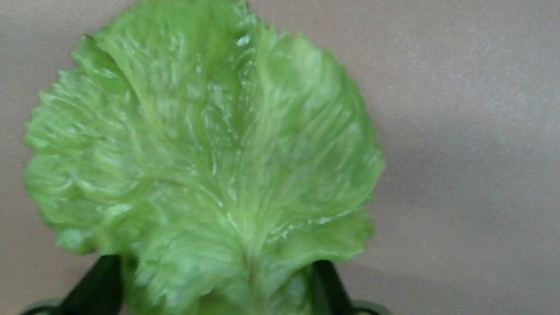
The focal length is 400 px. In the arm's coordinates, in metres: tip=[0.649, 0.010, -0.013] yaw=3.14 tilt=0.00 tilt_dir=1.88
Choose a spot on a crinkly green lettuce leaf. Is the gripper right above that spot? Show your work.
Crinkly green lettuce leaf: at (205, 147)
Going straight down, the gripper lands at: (219, 271)
Error right in the image ≈ -0.001 m
Error up in the image ≈ 0.058 m
Image right, in the arm's axes = (cos(yaw), sin(yaw)) = (cos(3.14), sin(3.14)) = (-1.000, 0.002)
Image up, in the arm's axes = (-sin(yaw), cos(yaw)) = (-0.002, -1.000)
Move = error right · image right + error up · image up = -0.001 · (-1.000, 0.002) + 0.058 · (-0.002, -1.000) = (0.001, -0.058) m
Goal = tip + move = (0.649, 0.010) + (0.001, -0.058) = (0.650, -0.048) m
Distance to move = √(0.001² + (-0.058)²) = 0.058 m
Lined up (within 0.02 m)? 0.058 ≥ 0.02, so no
